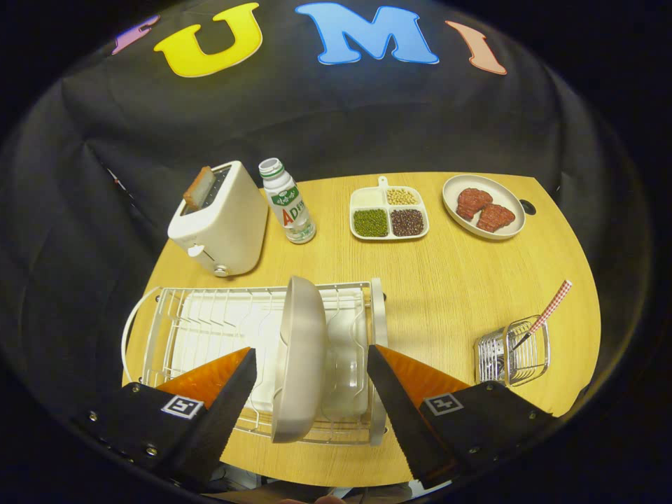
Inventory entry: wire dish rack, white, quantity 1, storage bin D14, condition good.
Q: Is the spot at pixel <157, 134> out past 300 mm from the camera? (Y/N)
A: Y
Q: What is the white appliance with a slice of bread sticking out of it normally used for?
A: Toasting bread
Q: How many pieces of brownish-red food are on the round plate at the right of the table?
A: Two pieces
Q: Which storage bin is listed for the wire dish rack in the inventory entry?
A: Bin D14
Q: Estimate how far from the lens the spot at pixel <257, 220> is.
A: 445 mm
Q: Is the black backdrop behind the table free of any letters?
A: No, there are large colorful letters on it.
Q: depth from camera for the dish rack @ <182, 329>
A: 364 mm
